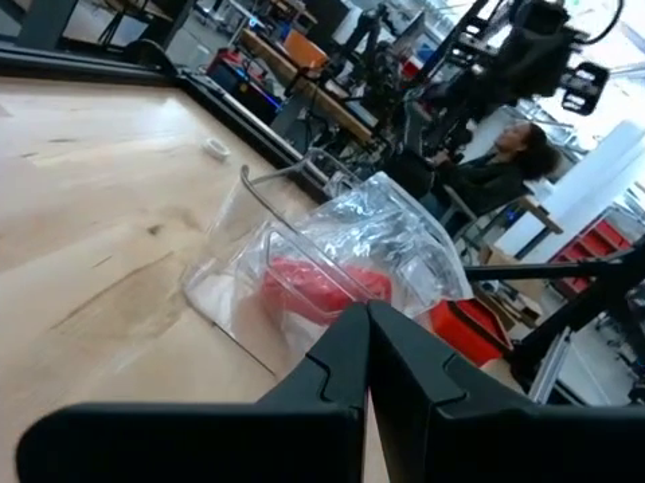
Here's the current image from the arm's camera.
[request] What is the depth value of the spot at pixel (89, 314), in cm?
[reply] 26.3
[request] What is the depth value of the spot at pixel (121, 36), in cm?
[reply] 169.0
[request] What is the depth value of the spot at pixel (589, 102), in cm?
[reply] 50.0
